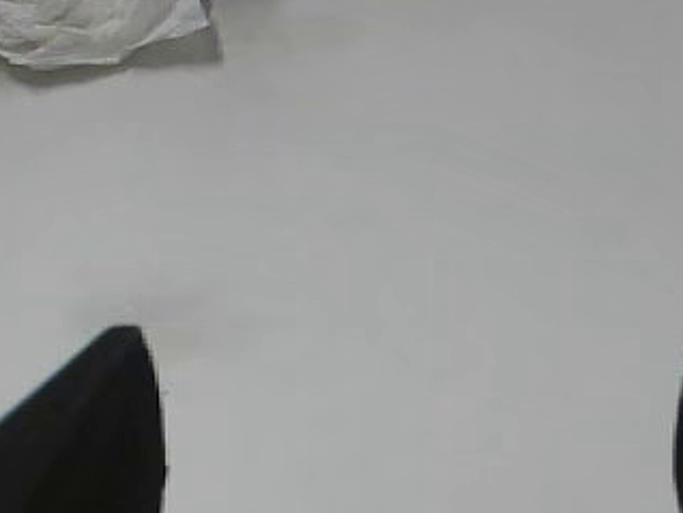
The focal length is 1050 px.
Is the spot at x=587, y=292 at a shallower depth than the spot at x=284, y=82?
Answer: yes
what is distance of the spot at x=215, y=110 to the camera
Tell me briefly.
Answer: Somewhere near 43.7 cm.
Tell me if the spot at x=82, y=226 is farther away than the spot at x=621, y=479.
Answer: yes
